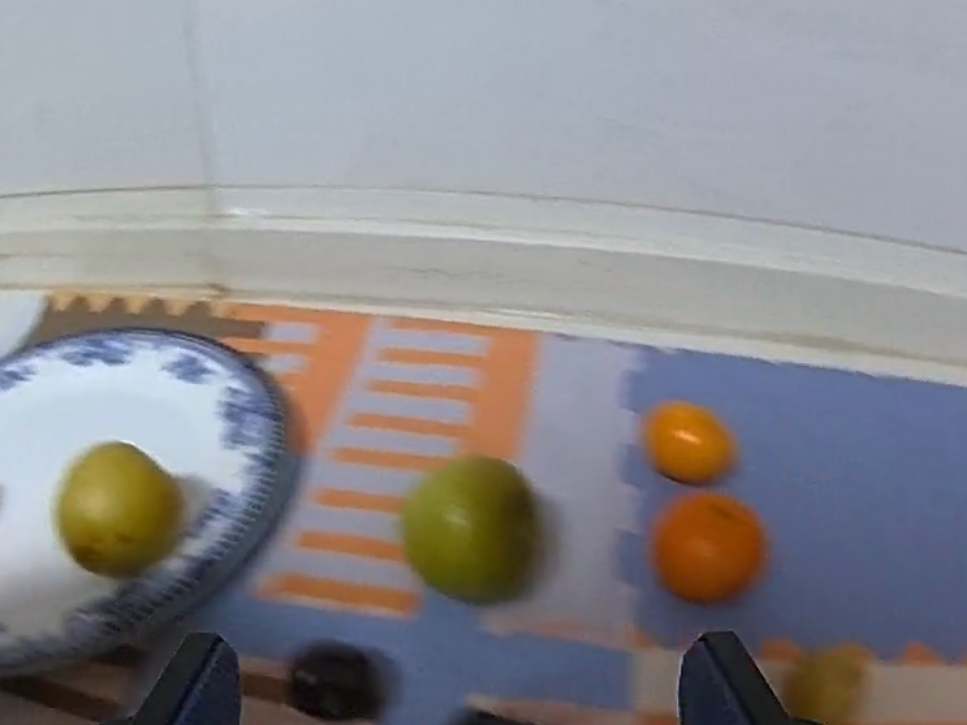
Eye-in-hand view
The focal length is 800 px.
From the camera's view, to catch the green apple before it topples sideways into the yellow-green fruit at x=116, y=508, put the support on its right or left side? left
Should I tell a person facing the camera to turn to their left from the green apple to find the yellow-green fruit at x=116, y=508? no
